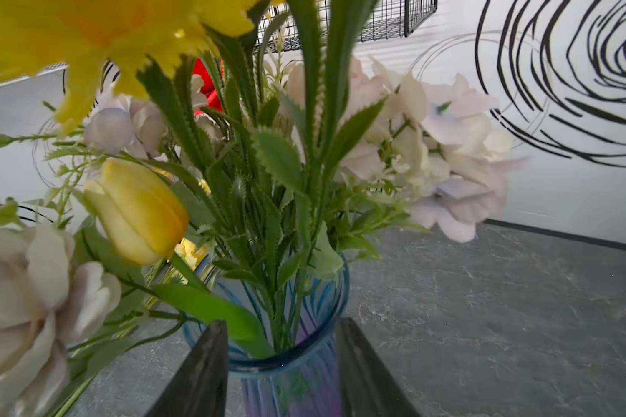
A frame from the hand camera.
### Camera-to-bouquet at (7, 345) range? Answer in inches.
3.0 in

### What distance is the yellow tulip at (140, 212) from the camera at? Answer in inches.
4.4 in

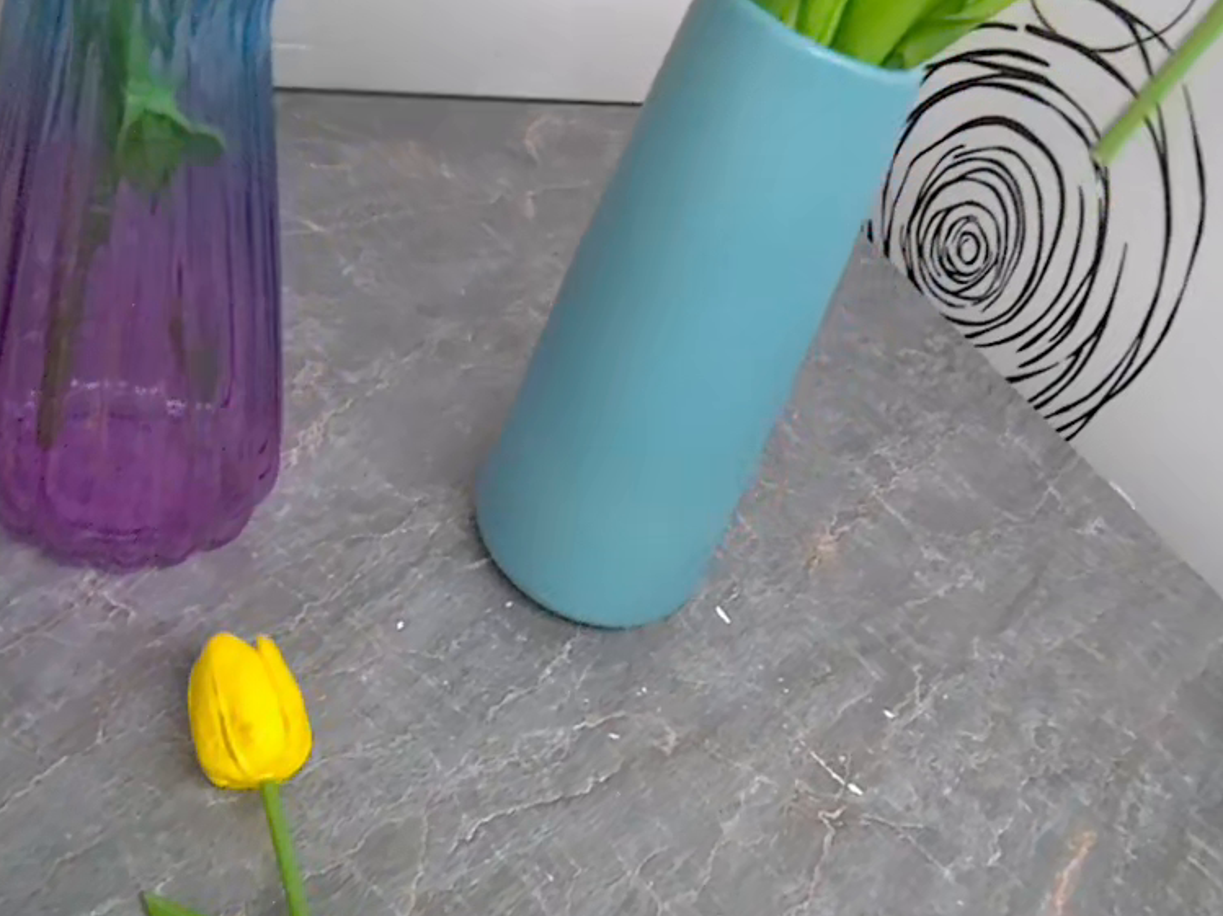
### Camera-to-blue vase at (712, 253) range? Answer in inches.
13.2 in

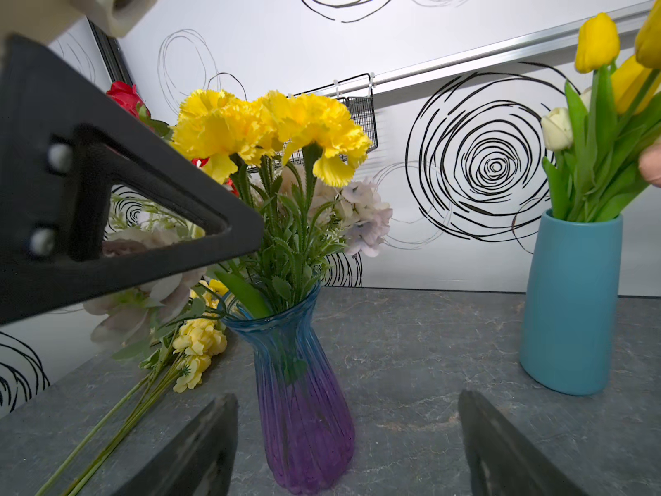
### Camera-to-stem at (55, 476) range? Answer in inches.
14.9 in

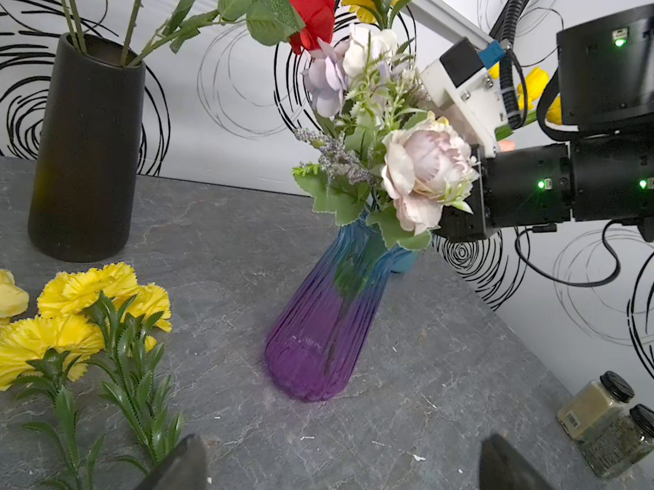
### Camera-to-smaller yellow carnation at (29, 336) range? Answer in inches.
11.1 in

